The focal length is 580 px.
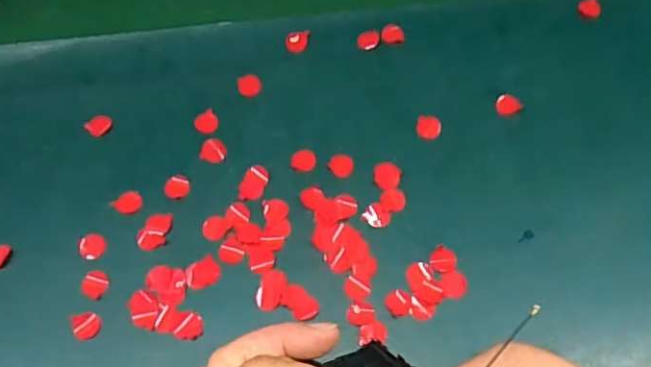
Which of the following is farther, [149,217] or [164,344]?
[149,217]

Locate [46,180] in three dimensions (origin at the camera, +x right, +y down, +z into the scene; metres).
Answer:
(-0.191, -0.002, 0.396)

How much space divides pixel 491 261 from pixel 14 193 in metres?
0.318

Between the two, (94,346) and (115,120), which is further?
(115,120)

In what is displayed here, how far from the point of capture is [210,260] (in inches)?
14.22

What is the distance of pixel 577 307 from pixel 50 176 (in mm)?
352

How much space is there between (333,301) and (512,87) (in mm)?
202

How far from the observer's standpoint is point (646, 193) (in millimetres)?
375

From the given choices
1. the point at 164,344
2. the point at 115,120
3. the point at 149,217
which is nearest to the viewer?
the point at 164,344

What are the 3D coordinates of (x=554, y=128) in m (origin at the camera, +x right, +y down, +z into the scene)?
(0.158, -0.038, 0.400)

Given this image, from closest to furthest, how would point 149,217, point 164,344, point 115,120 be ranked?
1. point 164,344
2. point 149,217
3. point 115,120

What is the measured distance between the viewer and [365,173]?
0.386m

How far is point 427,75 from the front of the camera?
418mm

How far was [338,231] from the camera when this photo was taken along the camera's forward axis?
367mm

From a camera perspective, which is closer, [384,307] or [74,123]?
[384,307]

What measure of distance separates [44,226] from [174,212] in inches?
3.38

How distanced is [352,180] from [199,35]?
16.9 cm

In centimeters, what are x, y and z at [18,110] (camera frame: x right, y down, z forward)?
(-22.1, -5.3, 41.7)

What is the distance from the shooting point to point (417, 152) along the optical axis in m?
0.392

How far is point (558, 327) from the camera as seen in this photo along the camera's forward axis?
1.107 feet

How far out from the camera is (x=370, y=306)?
345 millimetres

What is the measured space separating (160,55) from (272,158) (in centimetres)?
12.6

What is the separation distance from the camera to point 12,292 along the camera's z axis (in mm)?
357
